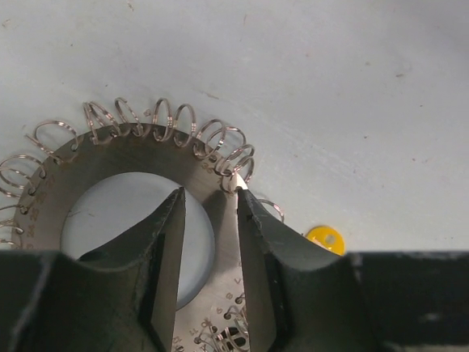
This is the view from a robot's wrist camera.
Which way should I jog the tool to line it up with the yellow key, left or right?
right
